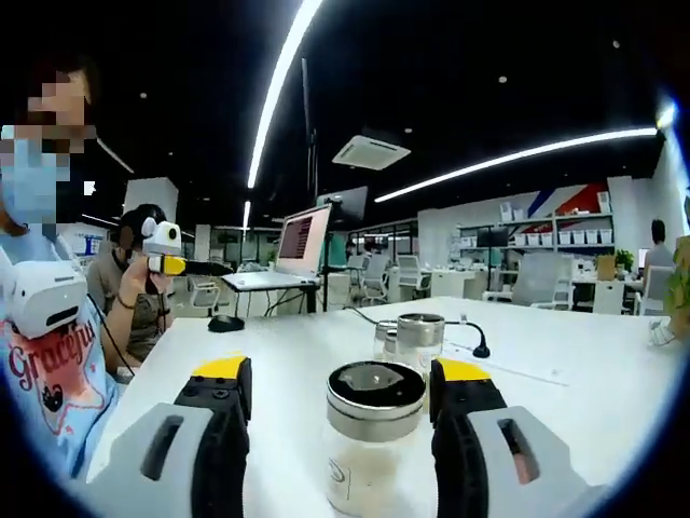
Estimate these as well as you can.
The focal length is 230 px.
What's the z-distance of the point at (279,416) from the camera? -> The point at (279,416) sits about 0.22 metres away.
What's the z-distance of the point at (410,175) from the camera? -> The point at (410,175) sits about 4.17 metres away.
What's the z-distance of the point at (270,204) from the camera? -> The point at (270,204) sits about 5.02 metres away.
